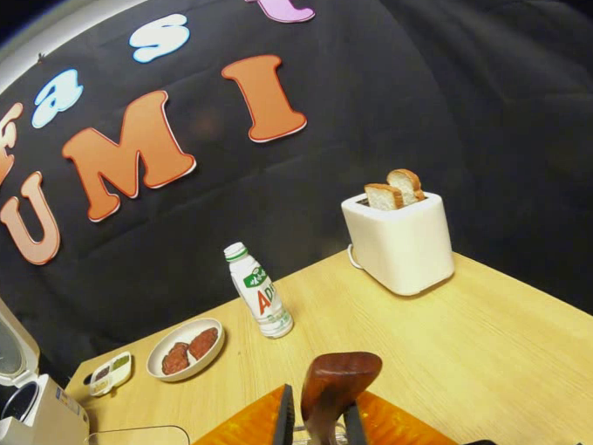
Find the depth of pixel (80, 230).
Approximately 0.642 m
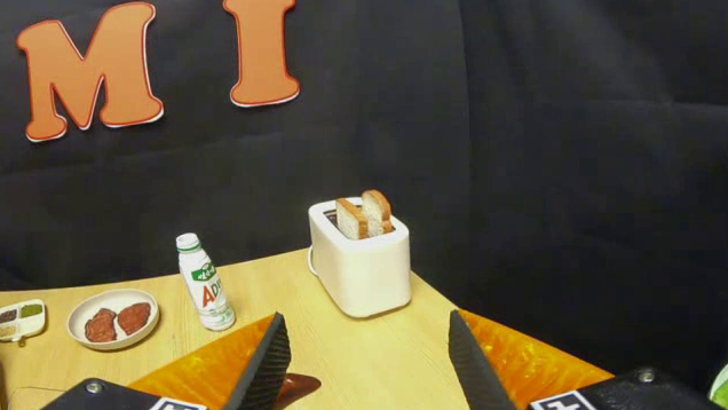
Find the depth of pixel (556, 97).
Approximately 0.678 m
